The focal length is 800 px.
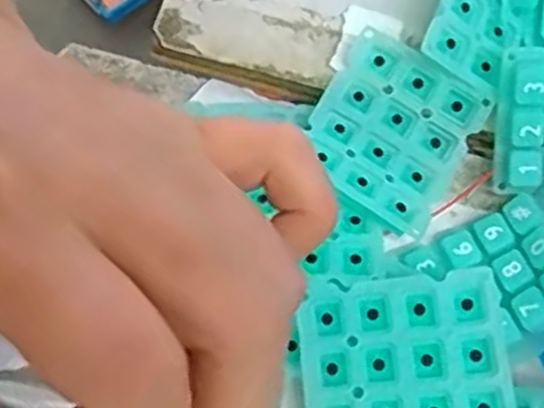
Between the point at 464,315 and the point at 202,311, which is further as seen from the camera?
the point at 464,315

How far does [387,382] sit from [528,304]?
0.171 ft

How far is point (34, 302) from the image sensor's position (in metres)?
0.140

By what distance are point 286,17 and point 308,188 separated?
4.65 inches

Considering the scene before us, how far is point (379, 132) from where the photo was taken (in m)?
0.269

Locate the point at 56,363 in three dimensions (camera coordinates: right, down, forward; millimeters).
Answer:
(-37, 27, 138)

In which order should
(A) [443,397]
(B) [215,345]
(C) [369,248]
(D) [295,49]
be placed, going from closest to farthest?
(B) [215,345] → (A) [443,397] → (C) [369,248] → (D) [295,49]

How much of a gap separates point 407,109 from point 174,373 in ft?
0.512

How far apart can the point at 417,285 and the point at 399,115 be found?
0.195 ft

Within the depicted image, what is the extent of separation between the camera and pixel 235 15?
0.288m

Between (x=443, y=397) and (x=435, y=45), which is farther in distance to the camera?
(x=435, y=45)

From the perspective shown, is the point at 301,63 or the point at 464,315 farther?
the point at 301,63

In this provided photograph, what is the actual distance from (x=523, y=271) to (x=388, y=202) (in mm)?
48

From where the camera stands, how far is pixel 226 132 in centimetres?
19.2

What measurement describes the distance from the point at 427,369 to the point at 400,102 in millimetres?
89

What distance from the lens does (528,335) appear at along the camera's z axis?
0.252 meters

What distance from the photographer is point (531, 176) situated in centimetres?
26.3

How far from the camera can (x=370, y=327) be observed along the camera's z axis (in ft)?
0.804

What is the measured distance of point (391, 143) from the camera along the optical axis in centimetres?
26.8

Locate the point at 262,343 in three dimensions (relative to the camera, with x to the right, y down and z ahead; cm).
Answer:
(-0.2, 2.6, 15.1)

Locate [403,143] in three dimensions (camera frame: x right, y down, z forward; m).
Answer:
(0.044, -0.020, 0.268)

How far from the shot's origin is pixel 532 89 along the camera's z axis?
24.9cm

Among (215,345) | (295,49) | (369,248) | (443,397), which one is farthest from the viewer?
(295,49)
